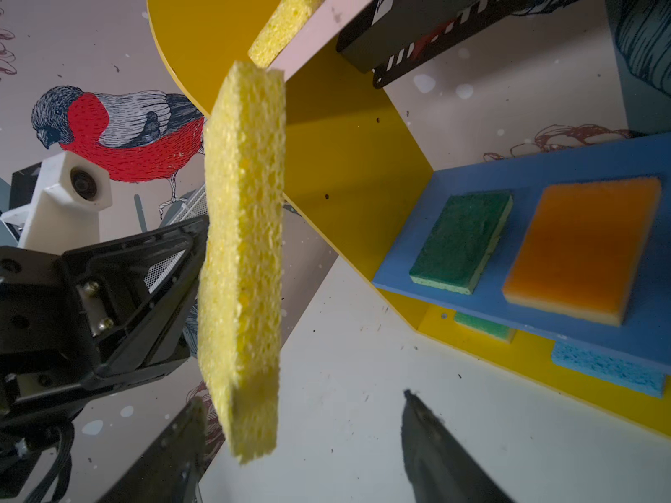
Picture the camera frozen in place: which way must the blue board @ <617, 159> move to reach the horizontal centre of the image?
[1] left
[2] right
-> [1] left
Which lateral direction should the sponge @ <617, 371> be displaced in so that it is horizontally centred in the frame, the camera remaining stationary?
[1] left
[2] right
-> [1] left
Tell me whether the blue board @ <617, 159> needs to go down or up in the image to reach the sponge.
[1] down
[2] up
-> [1] down
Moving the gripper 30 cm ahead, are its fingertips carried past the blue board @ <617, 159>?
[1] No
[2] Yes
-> [2] Yes
